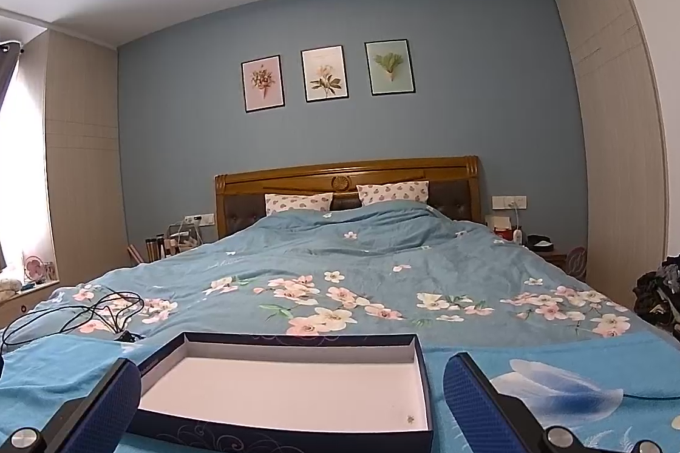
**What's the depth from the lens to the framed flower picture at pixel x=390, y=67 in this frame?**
2192 millimeters

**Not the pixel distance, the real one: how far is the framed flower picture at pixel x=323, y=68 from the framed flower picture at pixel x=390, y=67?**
452 millimeters

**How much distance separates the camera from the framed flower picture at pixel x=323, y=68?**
2313 millimeters

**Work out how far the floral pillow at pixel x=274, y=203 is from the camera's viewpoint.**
2388 millimeters

